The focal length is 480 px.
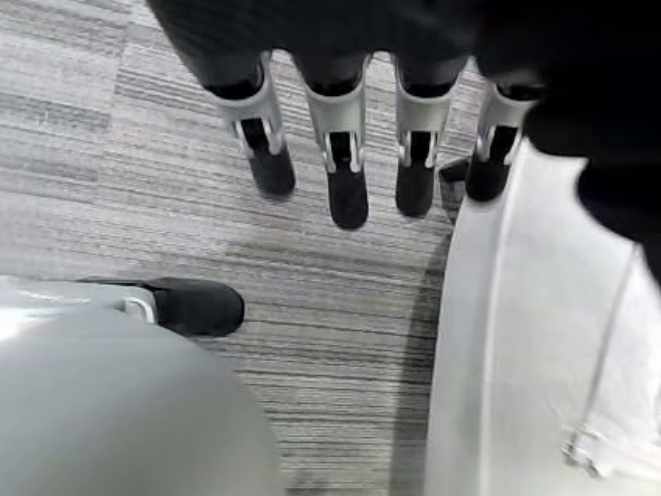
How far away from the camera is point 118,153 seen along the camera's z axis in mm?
548

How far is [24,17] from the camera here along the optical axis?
0.548 metres

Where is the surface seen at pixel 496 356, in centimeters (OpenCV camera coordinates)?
(9.7, 6.3, 27.4)

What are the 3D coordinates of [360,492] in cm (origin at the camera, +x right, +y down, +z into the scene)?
(3.4, 27.9, 54.8)

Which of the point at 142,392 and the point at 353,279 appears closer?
the point at 142,392

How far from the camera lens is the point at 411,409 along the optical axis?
57.1 centimetres

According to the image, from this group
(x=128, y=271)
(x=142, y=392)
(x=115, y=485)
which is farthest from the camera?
(x=128, y=271)

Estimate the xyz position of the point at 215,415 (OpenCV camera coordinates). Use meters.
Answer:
(-0.042, 0.063, 0.184)

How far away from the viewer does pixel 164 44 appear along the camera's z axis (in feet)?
1.870

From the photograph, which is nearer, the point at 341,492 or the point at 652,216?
the point at 652,216

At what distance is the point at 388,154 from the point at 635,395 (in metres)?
0.422

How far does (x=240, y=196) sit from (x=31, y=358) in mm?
420

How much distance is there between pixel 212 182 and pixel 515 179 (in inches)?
13.87

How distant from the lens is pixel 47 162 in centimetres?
53.6

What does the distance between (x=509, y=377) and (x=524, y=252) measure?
80 mm

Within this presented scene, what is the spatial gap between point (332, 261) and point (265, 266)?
7.8 cm

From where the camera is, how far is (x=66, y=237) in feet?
1.741

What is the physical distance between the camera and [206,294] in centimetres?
51.6

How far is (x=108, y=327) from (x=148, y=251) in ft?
1.128

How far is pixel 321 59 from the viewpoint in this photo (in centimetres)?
9.0

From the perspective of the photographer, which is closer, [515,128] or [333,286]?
[515,128]

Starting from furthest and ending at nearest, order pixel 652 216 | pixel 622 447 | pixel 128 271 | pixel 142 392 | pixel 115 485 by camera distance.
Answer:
1. pixel 128 271
2. pixel 622 447
3. pixel 142 392
4. pixel 115 485
5. pixel 652 216

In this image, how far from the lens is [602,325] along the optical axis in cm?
26.5
